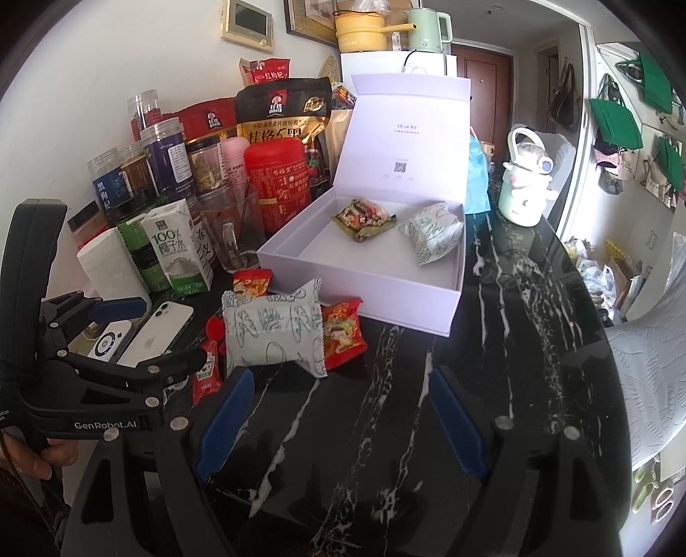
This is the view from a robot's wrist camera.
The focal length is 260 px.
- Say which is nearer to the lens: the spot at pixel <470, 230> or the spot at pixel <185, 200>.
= spot at pixel <185, 200>
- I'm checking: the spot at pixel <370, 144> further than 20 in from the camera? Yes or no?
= No
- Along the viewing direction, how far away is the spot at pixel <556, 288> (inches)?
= 11.4
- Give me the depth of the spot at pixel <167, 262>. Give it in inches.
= 11.6
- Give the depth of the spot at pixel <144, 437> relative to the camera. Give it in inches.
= 2.4
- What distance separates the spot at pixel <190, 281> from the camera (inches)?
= 12.6
